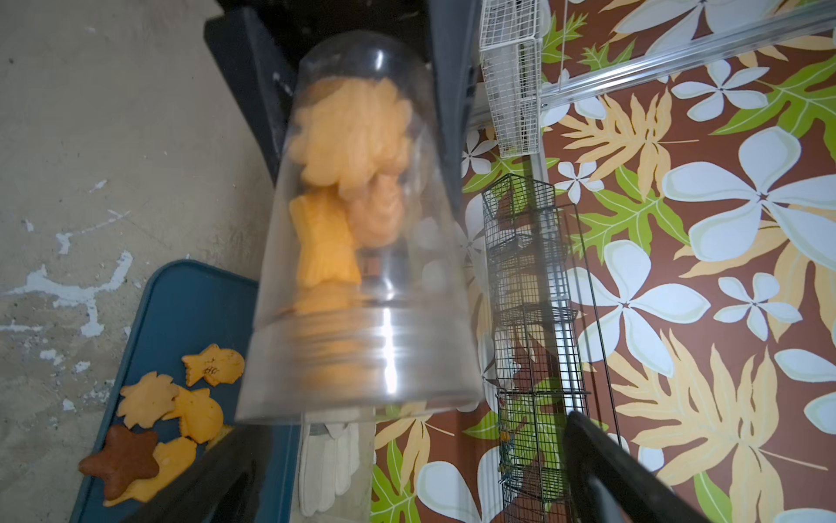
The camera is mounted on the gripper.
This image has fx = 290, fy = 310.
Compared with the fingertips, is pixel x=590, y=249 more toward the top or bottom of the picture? Top.
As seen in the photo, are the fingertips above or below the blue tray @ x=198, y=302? Below.
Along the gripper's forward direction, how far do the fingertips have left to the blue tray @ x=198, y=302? 0.200 m.
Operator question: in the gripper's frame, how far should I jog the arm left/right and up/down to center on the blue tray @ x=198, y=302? Left: 0.237 m and down: 0.091 m.
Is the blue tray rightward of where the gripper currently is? No.
